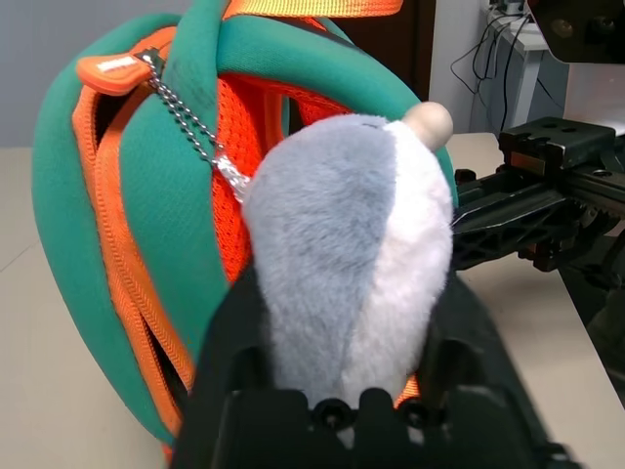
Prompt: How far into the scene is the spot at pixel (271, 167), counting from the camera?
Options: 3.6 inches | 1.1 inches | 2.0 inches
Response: 3.6 inches

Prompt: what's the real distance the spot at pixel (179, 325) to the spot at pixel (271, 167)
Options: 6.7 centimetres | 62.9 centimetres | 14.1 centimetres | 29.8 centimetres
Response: 6.7 centimetres

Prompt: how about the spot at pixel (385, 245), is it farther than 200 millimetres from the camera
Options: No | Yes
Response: No

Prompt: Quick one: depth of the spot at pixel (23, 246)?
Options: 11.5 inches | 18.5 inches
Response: 18.5 inches

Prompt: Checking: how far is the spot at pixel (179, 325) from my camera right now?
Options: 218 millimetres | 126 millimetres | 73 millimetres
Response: 126 millimetres

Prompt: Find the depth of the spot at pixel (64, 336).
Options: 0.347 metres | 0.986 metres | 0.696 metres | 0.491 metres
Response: 0.347 metres

